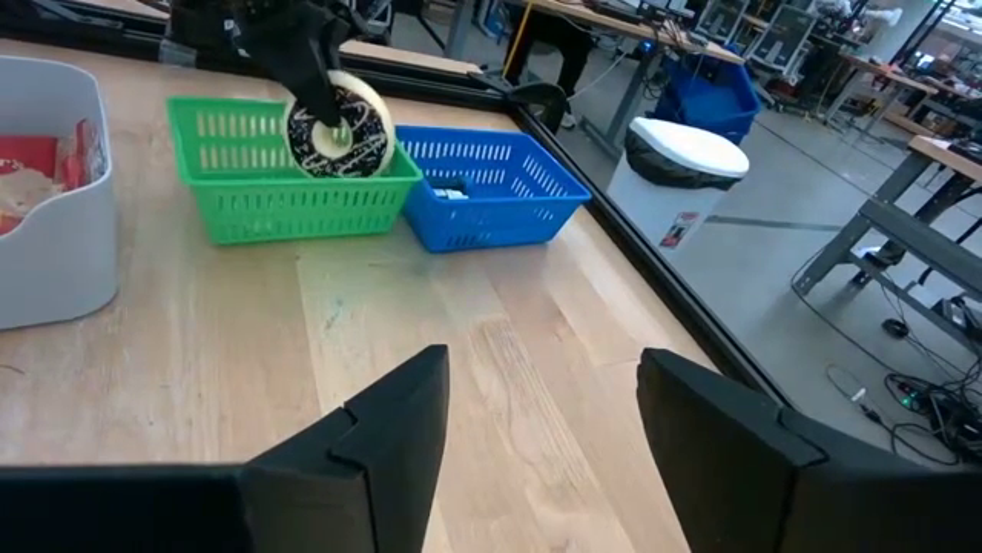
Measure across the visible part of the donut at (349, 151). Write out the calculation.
Real size ≈ 7.7 cm
Edge pixels: (286, 123), (392, 123)
Apparent size = 392 - 286 = 106 px
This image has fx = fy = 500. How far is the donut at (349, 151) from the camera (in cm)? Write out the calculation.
Distance from the camera = focal length * real size / apparent size = 500 * 7.7 / 106 = 36.3 cm
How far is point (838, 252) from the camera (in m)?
2.343
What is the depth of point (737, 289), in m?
2.276
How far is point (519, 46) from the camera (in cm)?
257.6
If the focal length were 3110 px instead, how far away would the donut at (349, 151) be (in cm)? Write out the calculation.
Distance from the camera = focal length * real size / apparent size = 3110 * 7.7 / 106 = 225.9 cm
